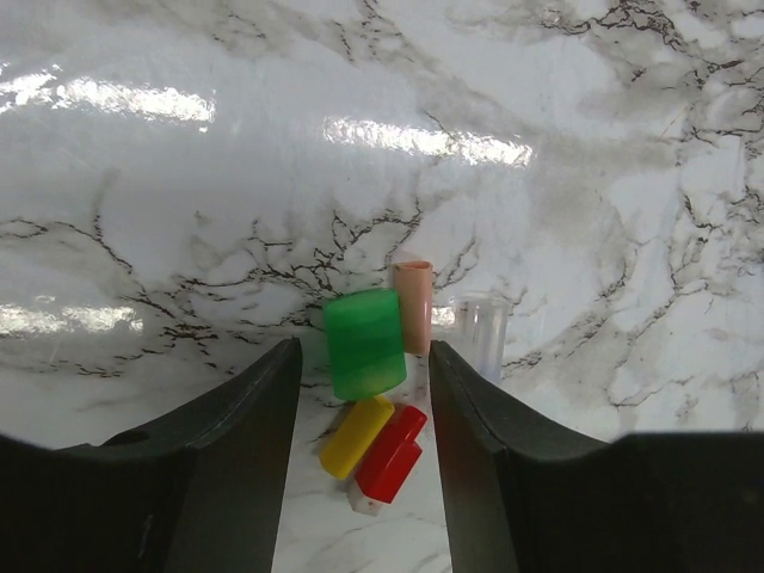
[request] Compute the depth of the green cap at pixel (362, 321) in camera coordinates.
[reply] 6 in
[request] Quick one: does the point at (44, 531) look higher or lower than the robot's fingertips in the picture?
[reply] Lower
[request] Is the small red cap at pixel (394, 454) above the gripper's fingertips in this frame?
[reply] No
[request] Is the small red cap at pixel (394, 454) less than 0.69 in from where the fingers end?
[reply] No
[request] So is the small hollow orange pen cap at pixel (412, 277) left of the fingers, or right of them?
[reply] Right
